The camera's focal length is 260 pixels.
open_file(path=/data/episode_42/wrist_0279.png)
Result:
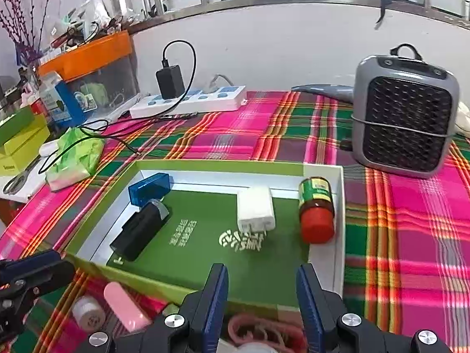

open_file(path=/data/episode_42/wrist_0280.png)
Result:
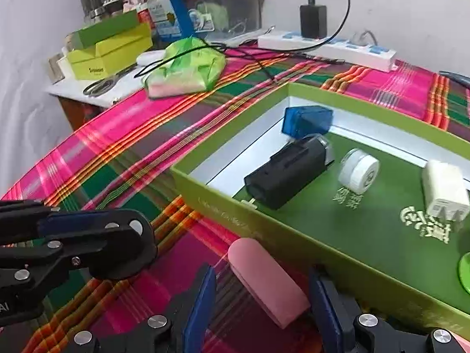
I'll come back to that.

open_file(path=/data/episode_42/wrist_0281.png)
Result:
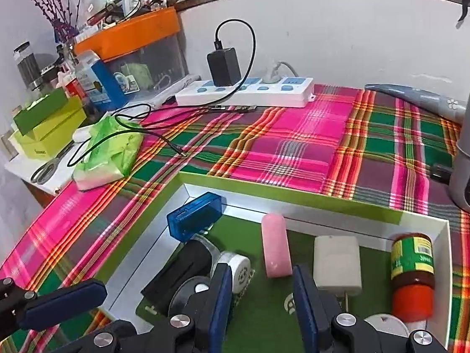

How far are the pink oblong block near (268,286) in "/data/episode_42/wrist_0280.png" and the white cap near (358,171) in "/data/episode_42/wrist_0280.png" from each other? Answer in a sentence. That's roughly 9.1 cm.
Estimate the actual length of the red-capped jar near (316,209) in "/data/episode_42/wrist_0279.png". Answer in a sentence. It comes to about 6.1 cm.
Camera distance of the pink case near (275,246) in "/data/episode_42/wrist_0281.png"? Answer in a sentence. The camera is 17.7 cm from the pink case near (275,246) in "/data/episode_42/wrist_0281.png".
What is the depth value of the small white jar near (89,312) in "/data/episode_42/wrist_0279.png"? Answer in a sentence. The camera is 15.9 cm from the small white jar near (89,312) in "/data/episode_42/wrist_0279.png".
